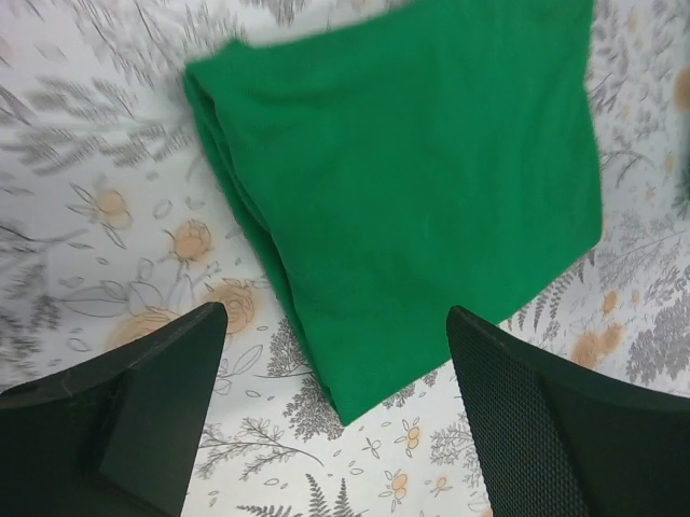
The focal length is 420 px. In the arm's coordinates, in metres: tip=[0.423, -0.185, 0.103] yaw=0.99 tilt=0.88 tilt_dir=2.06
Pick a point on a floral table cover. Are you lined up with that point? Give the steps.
Floral table cover: pixel (121, 236)
Where the gripper would land, going straight down: (254, 278)
Offset right in the image ≈ -0.061 m
Offset up in the image ≈ 0.023 m
Image right, in the arm's axes = (cos(yaw), sin(yaw)) = (cos(0.99), sin(0.99)) = (0.549, 0.836)
Image up, in the arm's axes = (-sin(yaw), cos(yaw)) = (-0.836, 0.549)
Move = offset right × image right + offset up × image up = -0.061 × (0.549, 0.836) + 0.023 × (-0.836, 0.549) = (-0.053, -0.038) m
New position = tip + move = (0.423, -0.185) + (-0.053, -0.038) = (0.370, -0.223) m
Length of the move = √((-0.053)² + (-0.038)²) = 0.065 m
Lined up (within 0.02 m)? 0.065 ≥ 0.02, so no
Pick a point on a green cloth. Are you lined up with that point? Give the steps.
Green cloth: pixel (403, 156)
Where the gripper would land, going straight down: (254, 278)
Offset right in the image ≈ 0.069 m
Offset up in the image ≈ 0.062 m
Image right, in the arm's axes = (cos(yaw), sin(yaw)) = (cos(0.99), sin(0.99)) = (0.549, 0.836)
Image up, in the arm's axes = (-sin(yaw), cos(yaw)) = (-0.836, 0.549)
Move = offset right × image right + offset up × image up = 0.069 × (0.549, 0.836) + 0.062 × (-0.836, 0.549) = (-0.014, 0.092) m
New position = tip + move = (0.423, -0.185) + (-0.014, 0.092) = (0.409, -0.093) m
Length of the move = √((-0.014)² + 0.092²) = 0.093 m
Lined up (within 0.02 m)? 0.093 ≥ 0.02, so no
